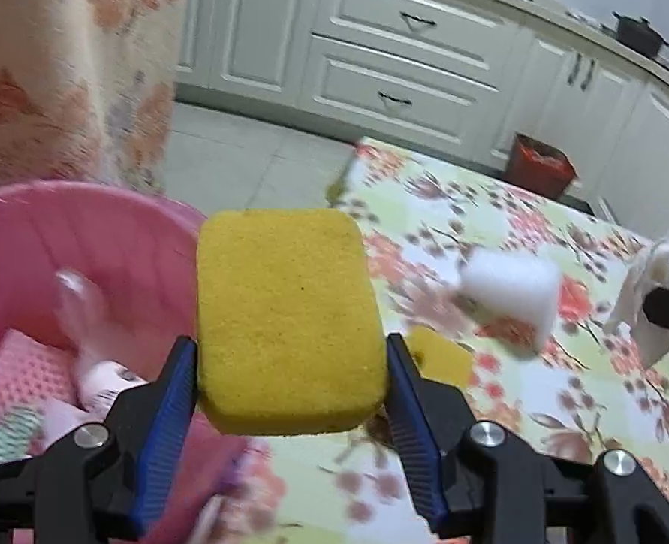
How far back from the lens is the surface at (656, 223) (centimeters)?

About 129.2cm.

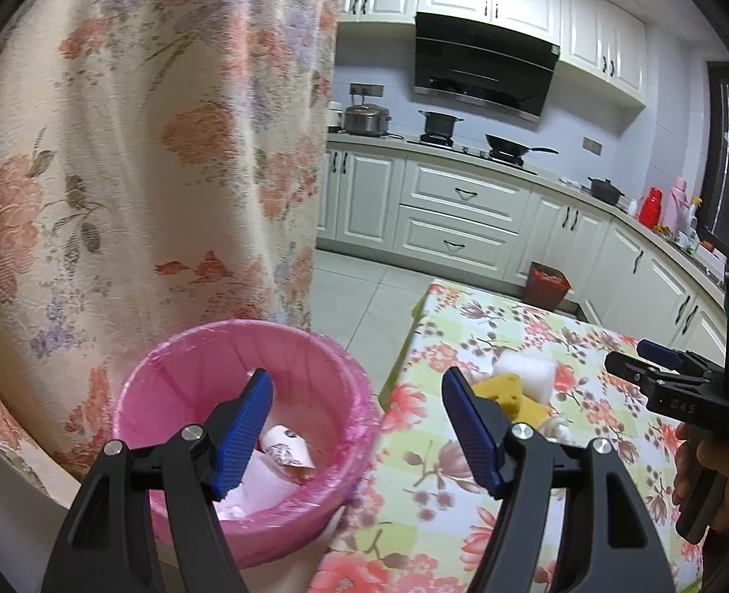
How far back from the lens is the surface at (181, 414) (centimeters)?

About 29.4cm.

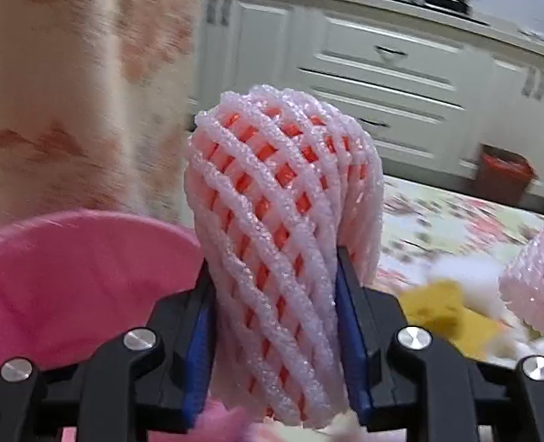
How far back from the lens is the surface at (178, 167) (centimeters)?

About 67.2cm.

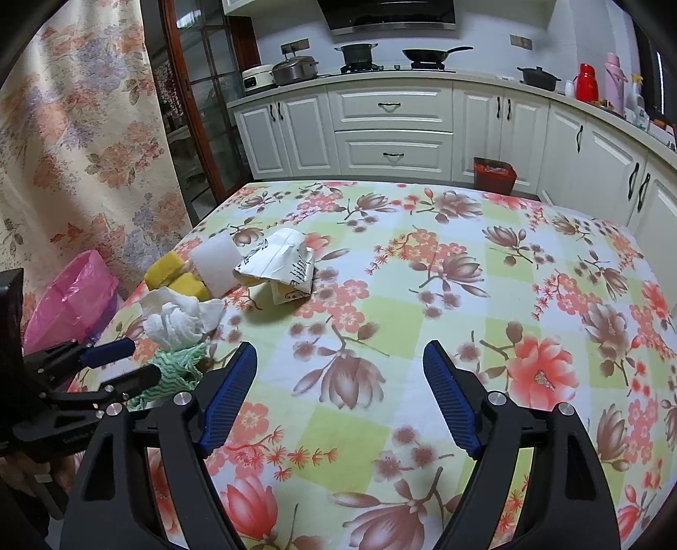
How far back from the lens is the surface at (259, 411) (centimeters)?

About 17.6cm.

